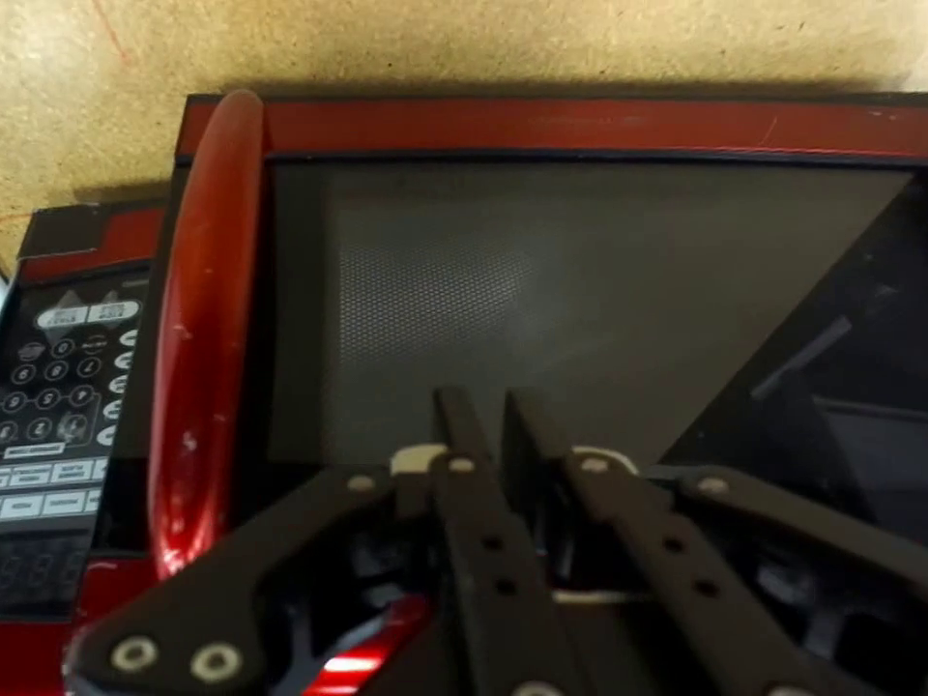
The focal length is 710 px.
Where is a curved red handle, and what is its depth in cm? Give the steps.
Location: (204, 320)
Edge pixels: (158, 330), (245, 340)
Size in the image = sqrt((245 - 158)**2 + (340 - 330)**2) = 88 px
Actual size ~ 2.6 cm
Depth = focal length * actual size / size in the image = 710 * 2.6 / 88 = 21.0 cm
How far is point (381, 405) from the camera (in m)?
0.250
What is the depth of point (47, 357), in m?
0.327
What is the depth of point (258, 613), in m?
0.093
